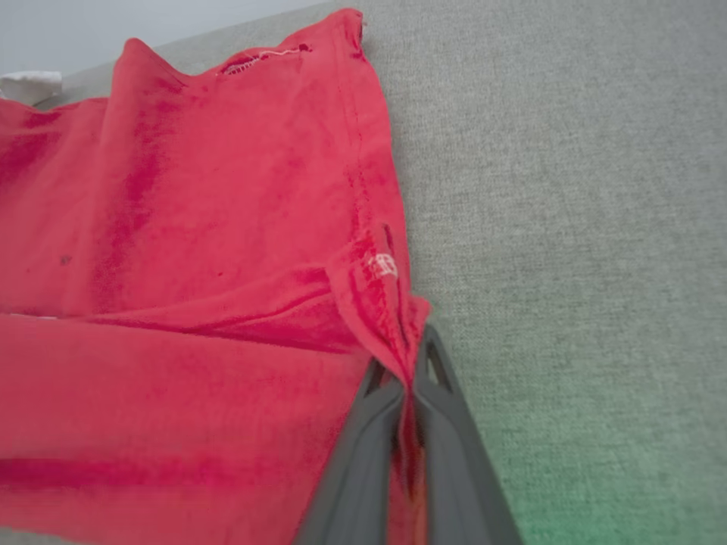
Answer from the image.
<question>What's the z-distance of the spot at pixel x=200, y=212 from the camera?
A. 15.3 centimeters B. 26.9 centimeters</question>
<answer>A</answer>
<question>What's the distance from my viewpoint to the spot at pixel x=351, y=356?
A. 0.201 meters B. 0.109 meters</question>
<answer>B</answer>
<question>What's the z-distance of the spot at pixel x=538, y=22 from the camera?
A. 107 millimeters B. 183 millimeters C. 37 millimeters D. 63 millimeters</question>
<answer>B</answer>
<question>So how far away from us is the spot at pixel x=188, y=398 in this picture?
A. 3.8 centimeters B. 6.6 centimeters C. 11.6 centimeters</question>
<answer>C</answer>
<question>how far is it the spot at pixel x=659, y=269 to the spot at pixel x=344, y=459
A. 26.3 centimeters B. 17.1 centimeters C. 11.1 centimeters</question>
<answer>C</answer>
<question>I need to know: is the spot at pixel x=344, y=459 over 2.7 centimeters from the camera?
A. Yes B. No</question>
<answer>A</answer>
